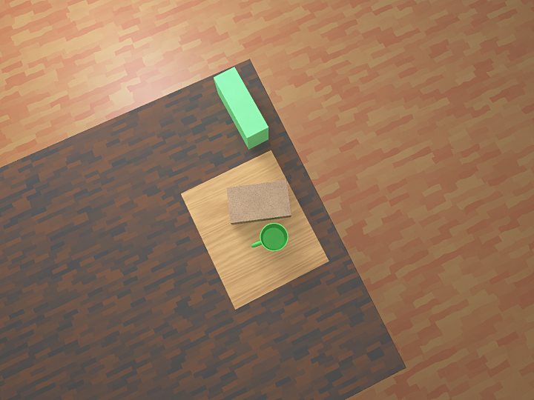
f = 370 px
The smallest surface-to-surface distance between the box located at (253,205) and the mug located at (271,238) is 18 mm.
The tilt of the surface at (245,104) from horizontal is 0 degrees.
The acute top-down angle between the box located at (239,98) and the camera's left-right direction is 62 degrees.
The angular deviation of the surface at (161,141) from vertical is 90 degrees.
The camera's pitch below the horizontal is 80 degrees.
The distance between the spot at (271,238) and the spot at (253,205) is 113 mm.
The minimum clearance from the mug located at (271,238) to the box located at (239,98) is 242 mm.
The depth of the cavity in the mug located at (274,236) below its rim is 64 mm.
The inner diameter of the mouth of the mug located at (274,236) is 73 mm.
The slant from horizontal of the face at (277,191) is 0 degrees.
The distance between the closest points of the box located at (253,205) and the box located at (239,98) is 119 mm.
